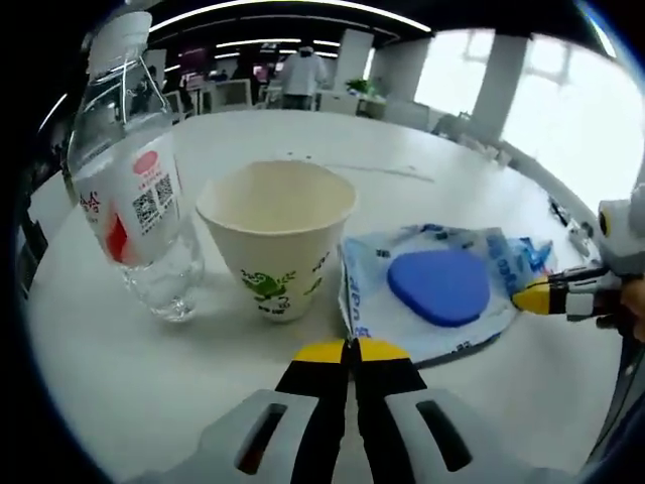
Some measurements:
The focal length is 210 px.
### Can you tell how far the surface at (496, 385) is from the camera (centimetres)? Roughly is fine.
11

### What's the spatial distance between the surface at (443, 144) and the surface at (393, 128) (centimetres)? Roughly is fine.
22

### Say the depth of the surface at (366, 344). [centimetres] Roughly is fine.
10

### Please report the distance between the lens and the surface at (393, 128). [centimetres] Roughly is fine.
71

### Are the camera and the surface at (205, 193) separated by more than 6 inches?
No.

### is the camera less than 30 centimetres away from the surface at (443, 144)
No.

